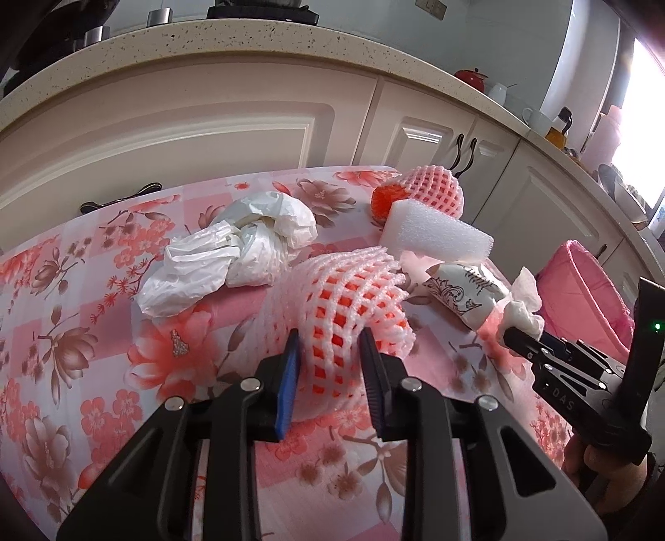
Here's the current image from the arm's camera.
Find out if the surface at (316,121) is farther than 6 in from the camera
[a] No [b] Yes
b
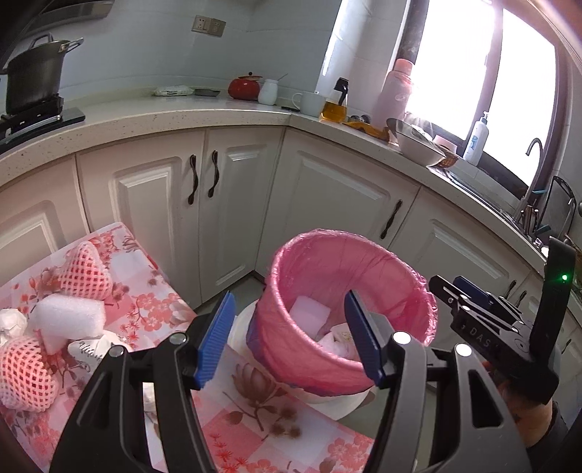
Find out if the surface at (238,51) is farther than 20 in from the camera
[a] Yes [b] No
a
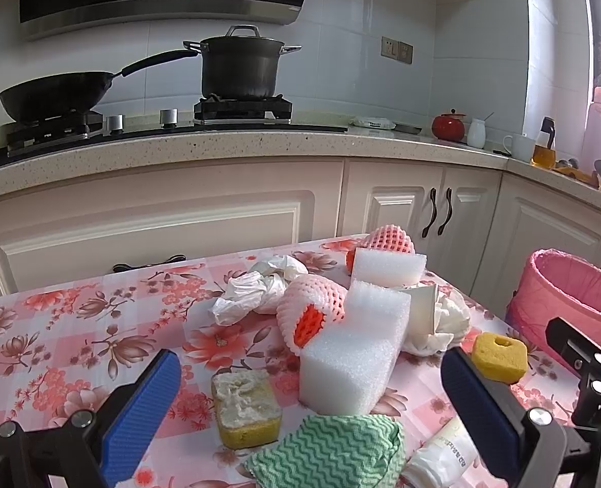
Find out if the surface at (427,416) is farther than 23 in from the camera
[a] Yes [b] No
b
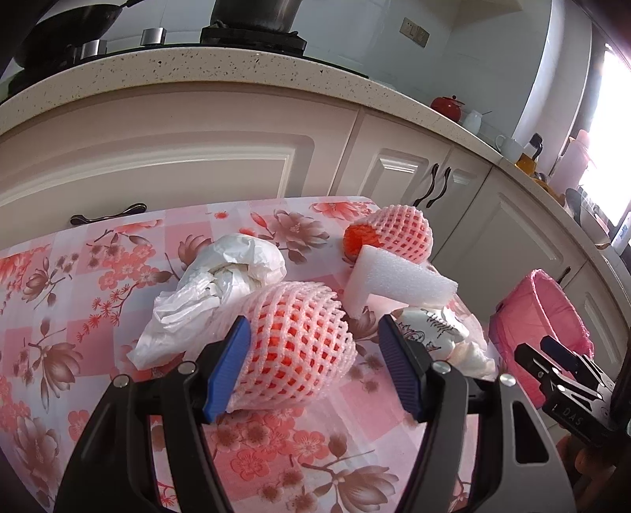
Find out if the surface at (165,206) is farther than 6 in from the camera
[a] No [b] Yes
b
